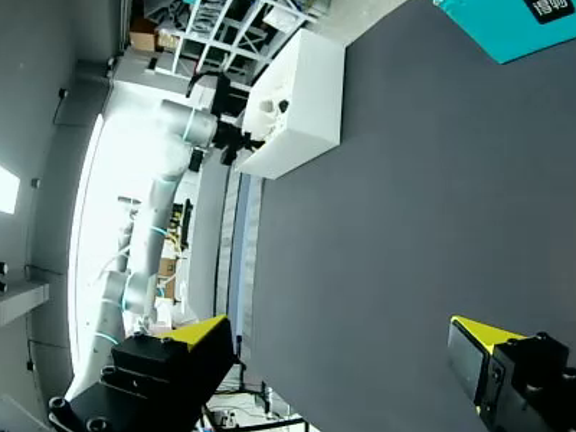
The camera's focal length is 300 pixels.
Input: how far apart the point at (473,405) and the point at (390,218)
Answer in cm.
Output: approximately 33.5 cm
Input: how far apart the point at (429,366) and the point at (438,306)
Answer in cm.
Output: approximately 9.5 cm
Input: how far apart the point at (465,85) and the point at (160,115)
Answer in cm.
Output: approximately 73.6 cm
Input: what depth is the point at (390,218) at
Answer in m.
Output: approximately 0.499 m
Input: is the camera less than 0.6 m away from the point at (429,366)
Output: yes
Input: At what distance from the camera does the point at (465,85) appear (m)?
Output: approximately 0.378 m
